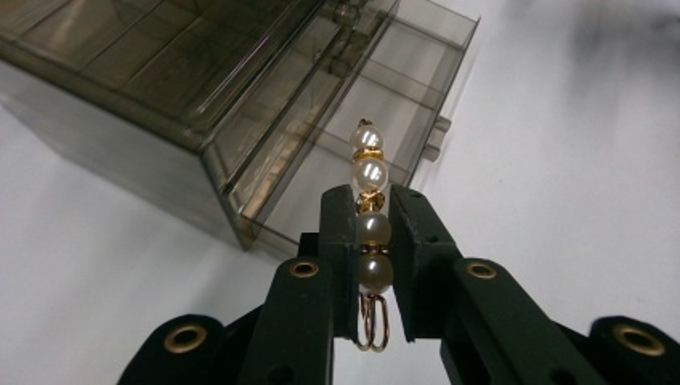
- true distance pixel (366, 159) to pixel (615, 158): 25.8 cm
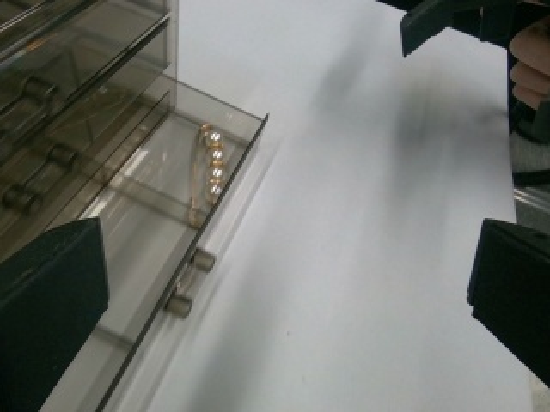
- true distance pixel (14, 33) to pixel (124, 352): 13.3 cm
